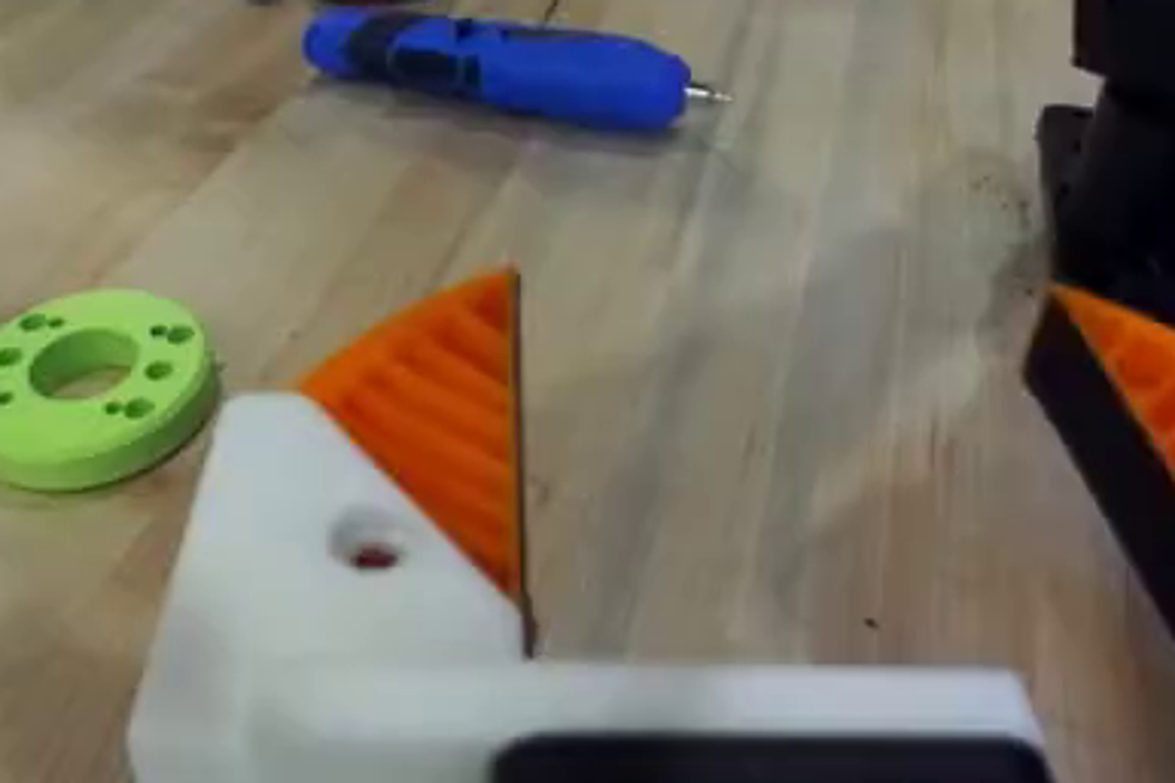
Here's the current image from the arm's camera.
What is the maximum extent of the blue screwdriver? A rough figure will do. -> 227 mm
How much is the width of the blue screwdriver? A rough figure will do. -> 44 mm
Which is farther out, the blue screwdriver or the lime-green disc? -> the blue screwdriver
